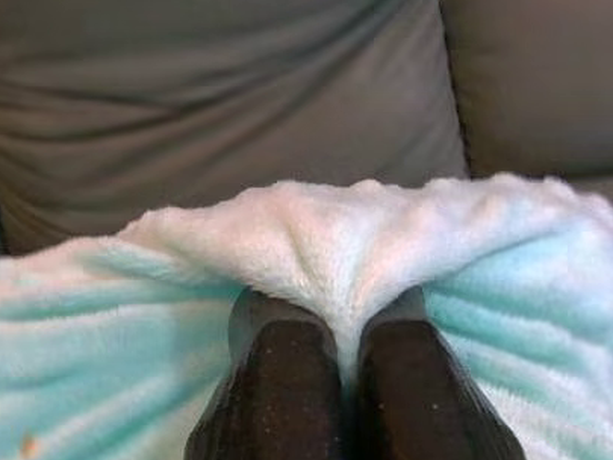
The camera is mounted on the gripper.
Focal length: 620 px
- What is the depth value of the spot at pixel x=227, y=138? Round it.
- The depth is 59 cm.
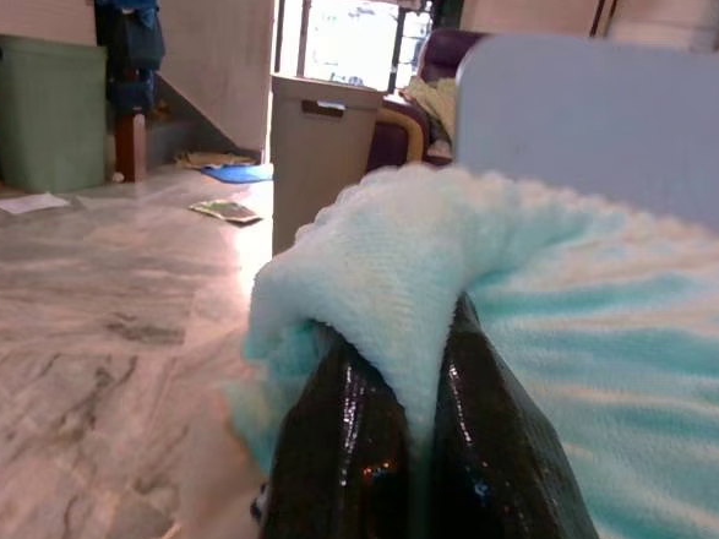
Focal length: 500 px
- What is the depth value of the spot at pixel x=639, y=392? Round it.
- The depth is 9 cm.
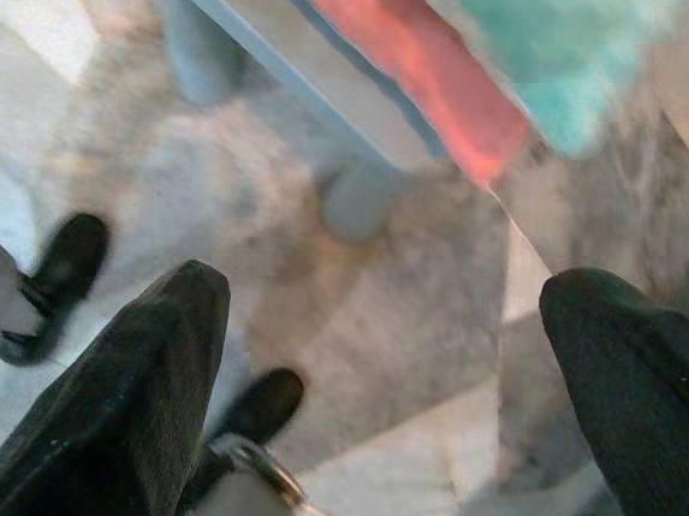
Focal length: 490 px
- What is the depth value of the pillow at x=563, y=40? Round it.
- The depth is 22 cm.
